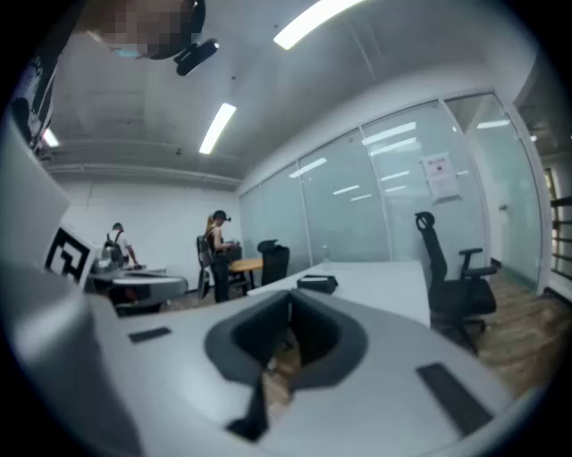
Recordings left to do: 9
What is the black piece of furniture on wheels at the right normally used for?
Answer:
Sitting on
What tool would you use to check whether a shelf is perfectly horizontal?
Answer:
A spirit level
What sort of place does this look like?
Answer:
An office or workroom
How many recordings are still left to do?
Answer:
9 recordings
What is the depth value of the point at (316, 283), in m? Tell me briefly.
Answer:
It's roughly 0.70 metres from the lens.
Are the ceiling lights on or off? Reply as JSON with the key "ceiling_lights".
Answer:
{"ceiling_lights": "on"}
From the camera's point of view, is the spot at (215, 144) more than 1.7 metres away? Yes or no?
Answer:
yes
